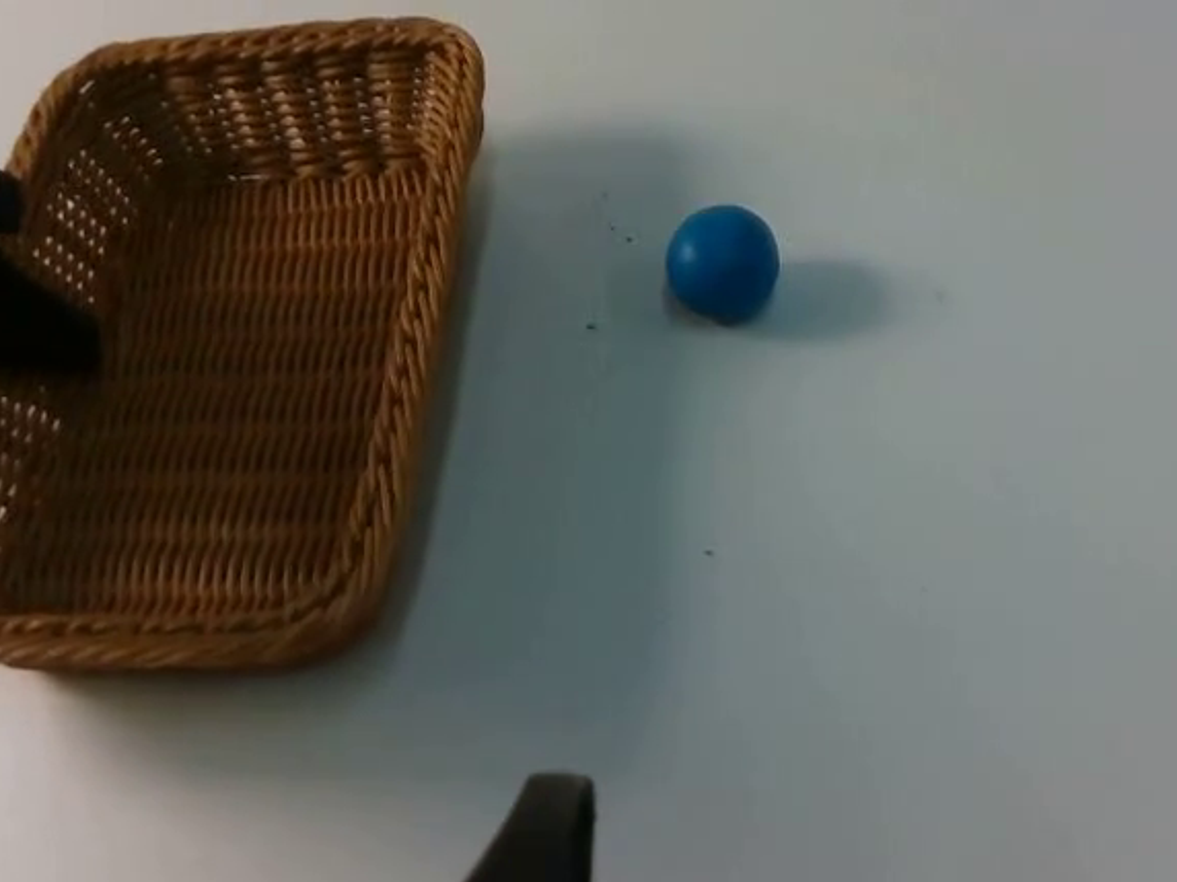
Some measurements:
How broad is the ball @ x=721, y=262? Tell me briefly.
About 0.042 m.
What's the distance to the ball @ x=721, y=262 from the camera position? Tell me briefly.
Looks like 0.468 m.
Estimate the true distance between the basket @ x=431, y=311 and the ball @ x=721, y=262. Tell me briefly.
~0.109 m
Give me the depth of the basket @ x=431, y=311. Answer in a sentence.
The camera is 0.467 m from the basket @ x=431, y=311.
